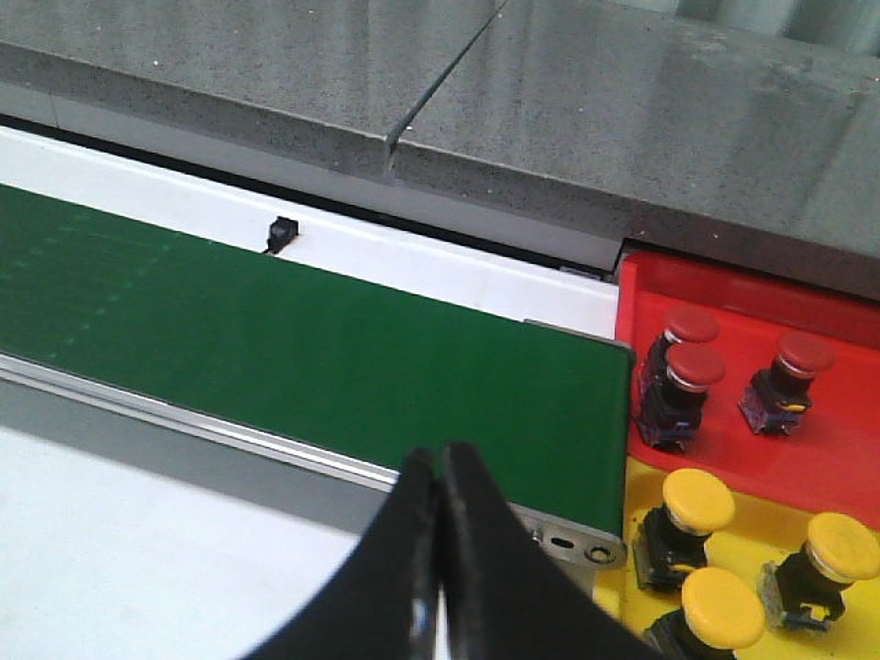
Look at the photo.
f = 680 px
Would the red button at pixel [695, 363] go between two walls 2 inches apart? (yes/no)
Yes
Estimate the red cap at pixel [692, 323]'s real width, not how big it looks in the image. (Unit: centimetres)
3.6 centimetres
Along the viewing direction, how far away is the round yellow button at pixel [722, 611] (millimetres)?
315 millimetres
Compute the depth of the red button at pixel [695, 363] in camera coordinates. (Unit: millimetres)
443 millimetres
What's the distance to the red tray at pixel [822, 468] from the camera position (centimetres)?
48.5 centimetres
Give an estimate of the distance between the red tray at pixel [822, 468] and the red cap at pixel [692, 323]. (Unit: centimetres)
14.1 centimetres
